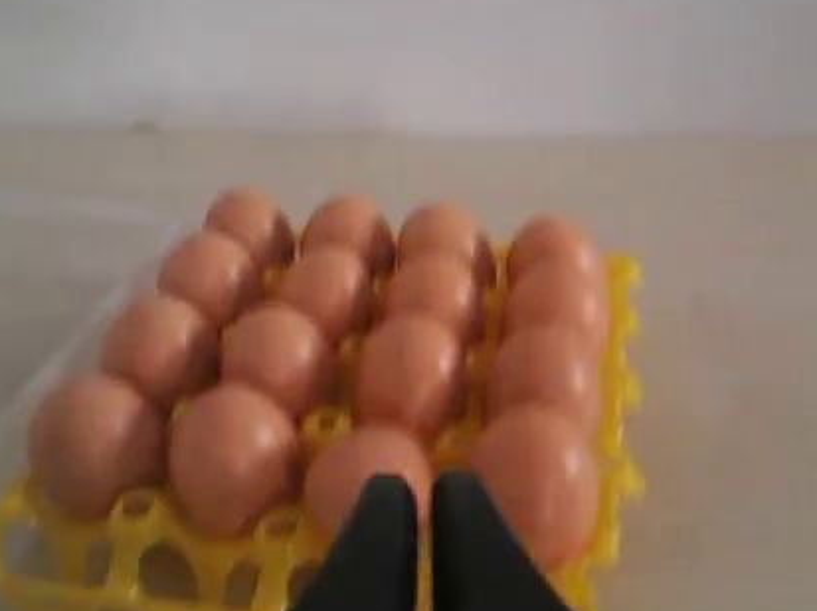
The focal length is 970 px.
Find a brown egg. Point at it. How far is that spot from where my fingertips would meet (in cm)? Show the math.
Where the fingertips would meet: at (432, 565), depth: about 12.0 cm
Brown egg: at (93, 439), depth: about 31.7 cm
Forward = object depth - fingertip depth = 31.7 - 12.0 = 19.7 cm
Right of the fingertips: about -11.1 cm
Down from the fingertips: about 1.1 cm
Total distance = sqrt(forward^2 + right^2 + down^2) = sqrt(19.7^2 + (-11.1)^2 + 1.1^2) = 22.6 cm
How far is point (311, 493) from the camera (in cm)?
30.9
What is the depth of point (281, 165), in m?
0.64
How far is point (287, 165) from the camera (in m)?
0.64
